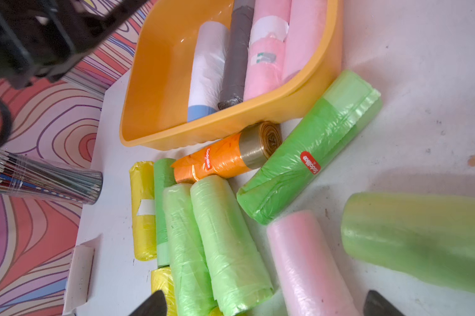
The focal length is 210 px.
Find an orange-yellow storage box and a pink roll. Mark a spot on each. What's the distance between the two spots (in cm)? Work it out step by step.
Orange-yellow storage box: pixel (155, 76), depth ≈ 40.2 cm
Pink roll: pixel (312, 281), depth ≈ 15.8 cm
Offset across the image ≈ 35.4 cm
Depth offset = 40.2 − 15.8 = 24.4 cm
Distance = √(offset across the image² + depth offset²) = √(35.4² + 24.4²) = 43.0 cm
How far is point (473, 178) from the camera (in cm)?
14.9
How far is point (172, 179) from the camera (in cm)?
31.4
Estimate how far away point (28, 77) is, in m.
0.16
